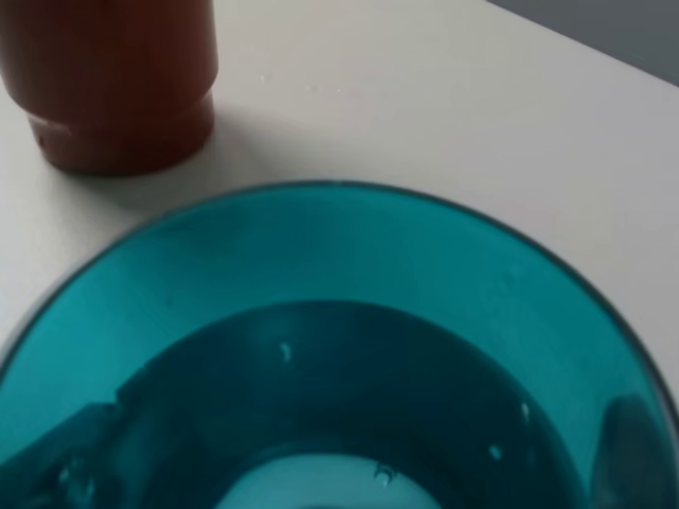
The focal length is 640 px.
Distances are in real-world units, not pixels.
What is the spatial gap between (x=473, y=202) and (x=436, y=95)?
0.267ft

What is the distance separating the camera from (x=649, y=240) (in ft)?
0.844

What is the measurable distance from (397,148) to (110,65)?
12.6 cm

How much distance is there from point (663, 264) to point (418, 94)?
140 mm

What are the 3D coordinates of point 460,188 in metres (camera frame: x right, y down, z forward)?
(0.050, -0.029, 0.274)

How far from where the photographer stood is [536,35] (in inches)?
13.89

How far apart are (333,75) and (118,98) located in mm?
133

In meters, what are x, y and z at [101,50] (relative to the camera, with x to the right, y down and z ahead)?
(-0.077, -0.066, 0.210)

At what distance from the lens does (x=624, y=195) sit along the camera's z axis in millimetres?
274

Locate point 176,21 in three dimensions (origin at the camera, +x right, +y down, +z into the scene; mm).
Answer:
(-56, -80, 222)

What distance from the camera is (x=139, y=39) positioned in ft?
0.703

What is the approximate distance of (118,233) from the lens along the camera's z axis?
235 mm

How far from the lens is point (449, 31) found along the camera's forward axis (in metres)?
0.361

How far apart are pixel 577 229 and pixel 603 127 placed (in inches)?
2.76

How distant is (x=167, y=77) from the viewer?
0.231 meters

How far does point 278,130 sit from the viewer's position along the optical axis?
0.291 metres

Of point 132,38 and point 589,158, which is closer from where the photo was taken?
point 132,38

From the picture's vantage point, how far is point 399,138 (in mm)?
296

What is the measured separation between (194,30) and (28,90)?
6.0 cm

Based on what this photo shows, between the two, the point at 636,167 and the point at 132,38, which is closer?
the point at 132,38
